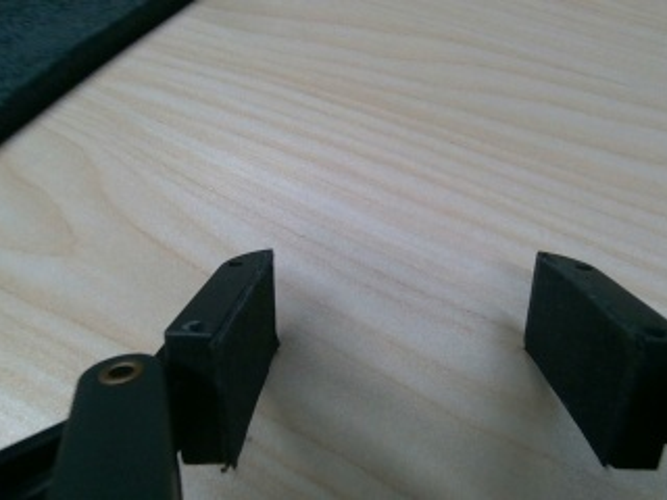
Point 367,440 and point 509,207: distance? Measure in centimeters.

7.4 centimeters

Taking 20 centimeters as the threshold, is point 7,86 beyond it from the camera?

no

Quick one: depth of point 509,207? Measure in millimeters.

125 millimeters

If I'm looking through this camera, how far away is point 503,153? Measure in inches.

5.3 inches

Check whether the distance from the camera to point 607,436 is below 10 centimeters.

yes

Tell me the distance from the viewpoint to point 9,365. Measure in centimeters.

10.8 centimeters

